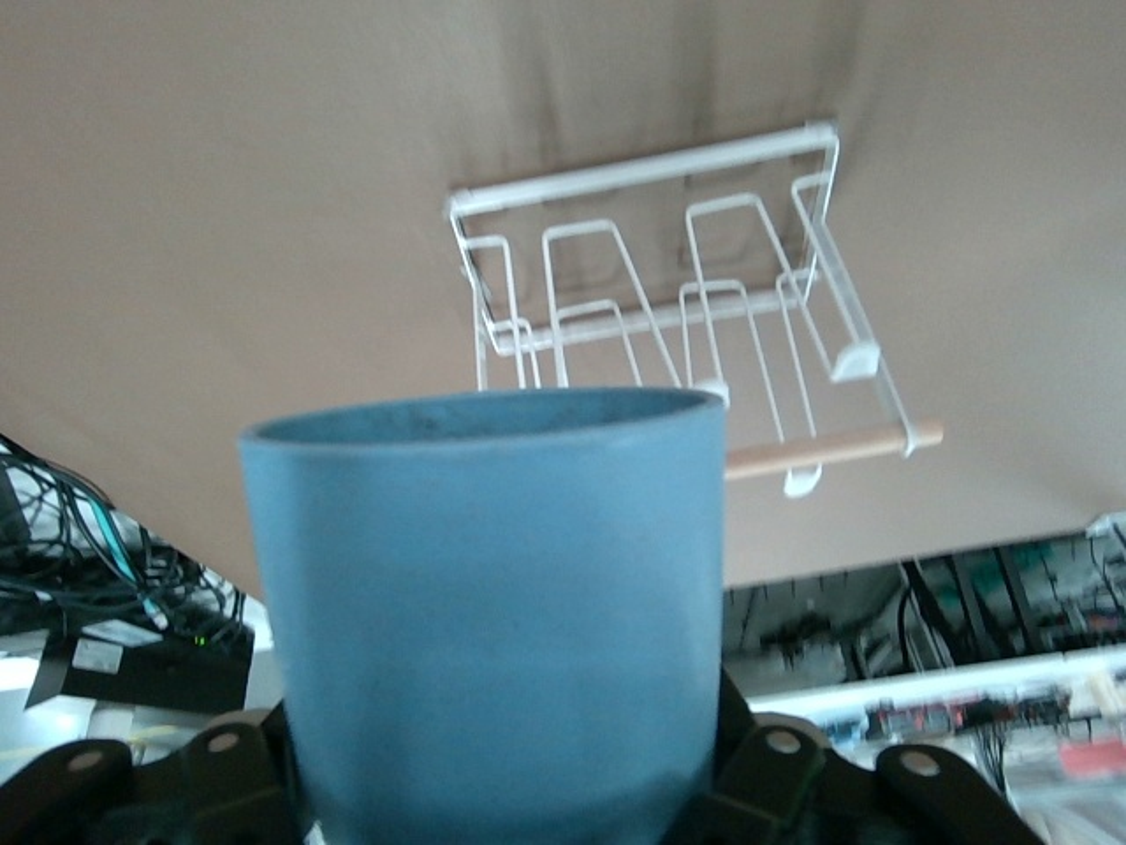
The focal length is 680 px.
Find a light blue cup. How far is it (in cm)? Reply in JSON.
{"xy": [489, 564], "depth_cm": 7.8}
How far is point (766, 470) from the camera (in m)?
0.35
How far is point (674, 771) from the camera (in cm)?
9.7
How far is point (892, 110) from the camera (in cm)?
38.4
